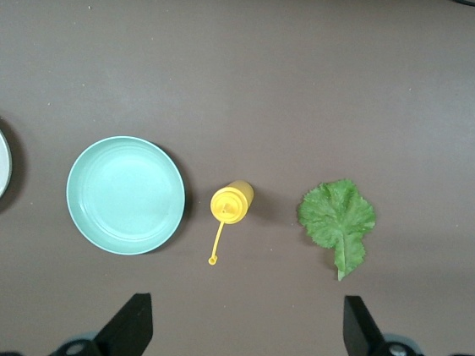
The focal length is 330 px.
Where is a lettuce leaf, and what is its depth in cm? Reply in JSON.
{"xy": [336, 216], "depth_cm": 55.1}
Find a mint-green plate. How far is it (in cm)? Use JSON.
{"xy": [124, 191], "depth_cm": 55.8}
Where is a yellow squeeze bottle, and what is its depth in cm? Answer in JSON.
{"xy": [232, 199], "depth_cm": 40.8}
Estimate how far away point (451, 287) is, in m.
0.566
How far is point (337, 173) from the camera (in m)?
0.552
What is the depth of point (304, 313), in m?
0.579
